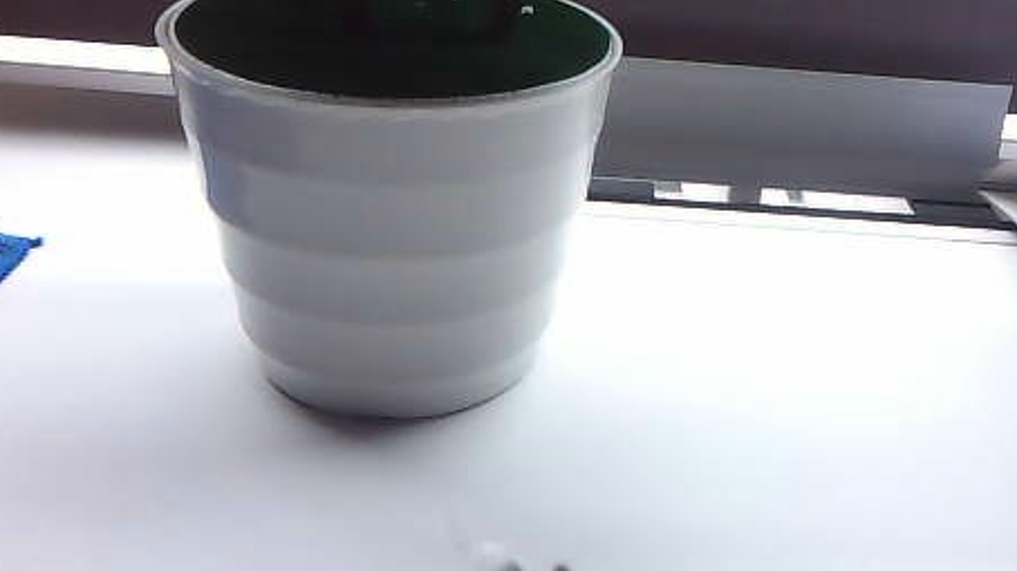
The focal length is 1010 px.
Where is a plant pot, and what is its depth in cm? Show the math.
Location: (390, 225)
Endpoints: (206, 194), (577, 211)
Size in the image = sqrt((577 - 206)^2 + (211 - 194)^2) = 371 px
Physical size: about 12.7 cm
Distance = focal length * physical size / size in the image = 1010 * 12.7 / 371 = 34.6 cm
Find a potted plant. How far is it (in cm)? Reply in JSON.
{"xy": [395, 117], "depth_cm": 30.2}
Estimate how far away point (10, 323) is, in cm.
41.1
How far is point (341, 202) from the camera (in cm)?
31.9
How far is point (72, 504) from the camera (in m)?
0.325
